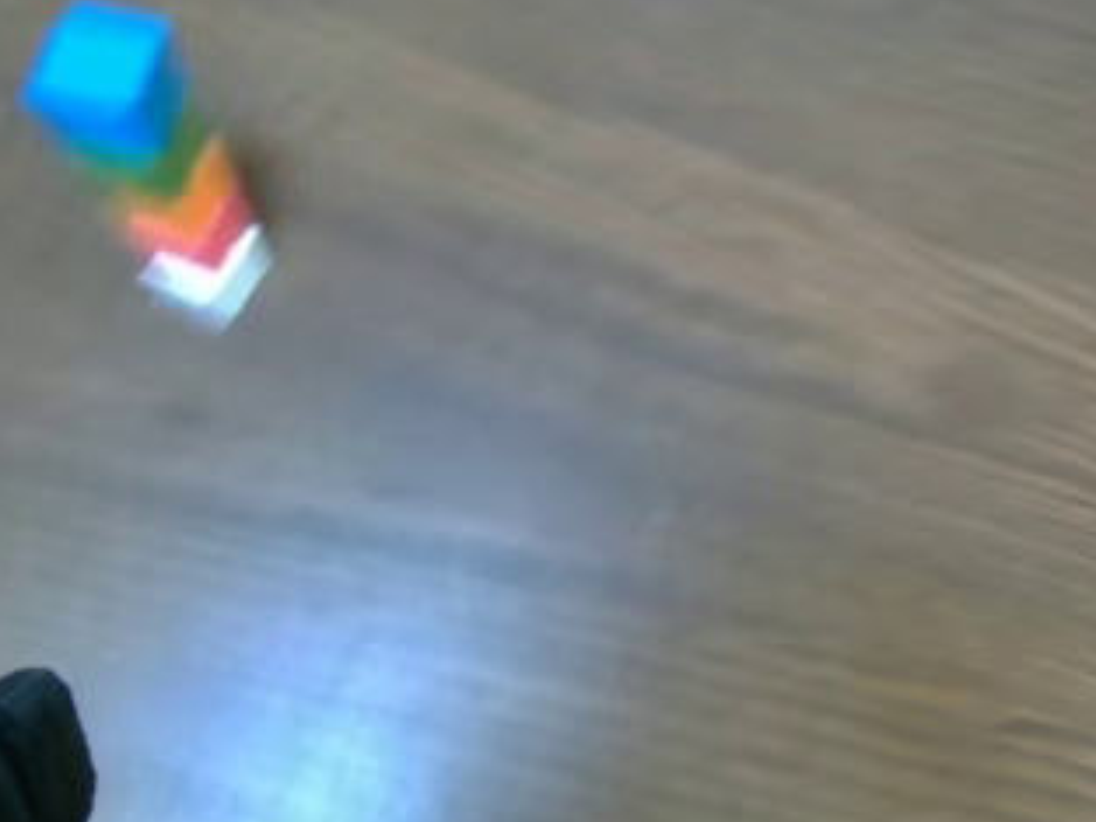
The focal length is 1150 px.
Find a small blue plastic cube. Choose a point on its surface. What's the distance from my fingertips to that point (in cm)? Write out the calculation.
Where the fingertips would meet: pixel (628, 742), depth: about 9.9 cm
Small blue plastic cube: pixel (106, 92), depth: about 28.6 cm
Forward = object depth - fingertip depth = 28.6 - 9.9 = 18.7 cm
Right of the fingertips: about -13.0 cm
Down from the fingertips: about -10.5 cm
Distance = sqrt(forward^2 + right^2 + down^2) = sqrt(18.7^2 + (-13.0)^2 + (-10.5)^2) = 25.1 cm
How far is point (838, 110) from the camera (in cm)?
46.7
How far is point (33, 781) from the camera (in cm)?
9.0
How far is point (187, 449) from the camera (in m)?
0.389
